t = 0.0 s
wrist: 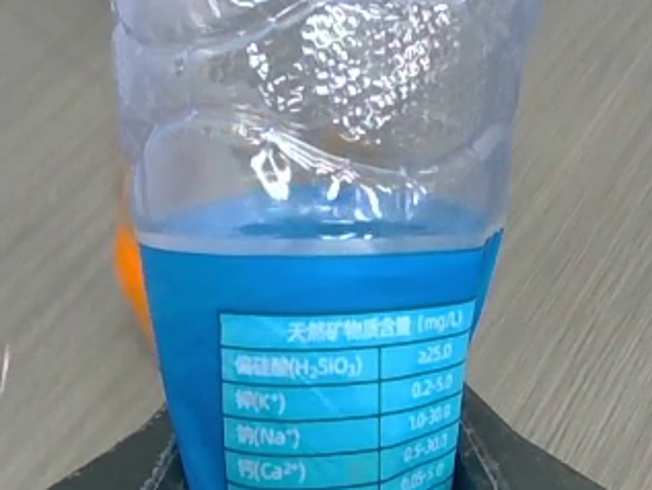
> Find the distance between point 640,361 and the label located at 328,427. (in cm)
approx 34.7 cm
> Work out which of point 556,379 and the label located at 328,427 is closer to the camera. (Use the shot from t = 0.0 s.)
Closer: the label located at 328,427
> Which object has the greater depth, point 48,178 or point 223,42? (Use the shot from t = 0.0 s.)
Farther: point 48,178
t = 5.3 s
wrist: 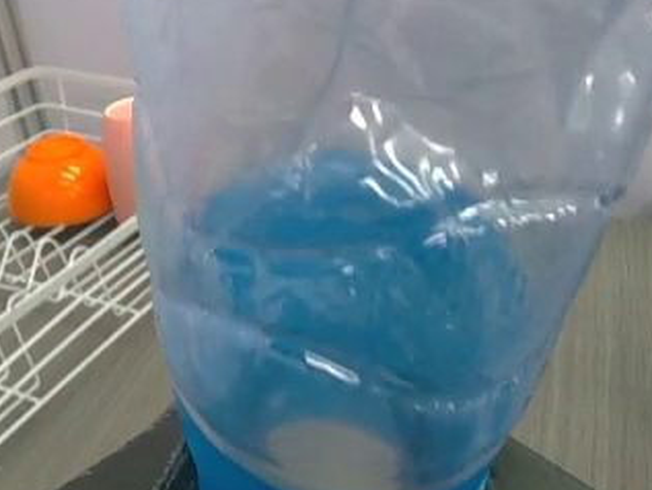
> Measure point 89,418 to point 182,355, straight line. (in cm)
About 53.0 cm apart.
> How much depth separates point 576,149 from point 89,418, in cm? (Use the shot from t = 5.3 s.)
Point 89,418 sits 49.7 cm further back.
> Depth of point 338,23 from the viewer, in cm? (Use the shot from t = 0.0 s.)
The depth is 8.4 cm.
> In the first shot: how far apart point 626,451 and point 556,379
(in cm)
Close to 4.6 cm.
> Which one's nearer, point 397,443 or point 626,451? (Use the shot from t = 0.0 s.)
Point 397,443, it seems.
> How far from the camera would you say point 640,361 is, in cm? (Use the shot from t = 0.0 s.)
The camera is 39.0 cm from point 640,361.
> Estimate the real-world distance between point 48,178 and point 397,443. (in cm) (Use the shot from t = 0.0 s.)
I'd say 44.0 cm.
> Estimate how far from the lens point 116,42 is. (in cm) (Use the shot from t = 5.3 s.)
Its depth is about 90.3 cm.
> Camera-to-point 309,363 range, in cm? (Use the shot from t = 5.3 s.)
Estimated at 7.4 cm.
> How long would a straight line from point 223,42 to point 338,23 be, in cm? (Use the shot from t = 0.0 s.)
Best guess: 1.2 cm.
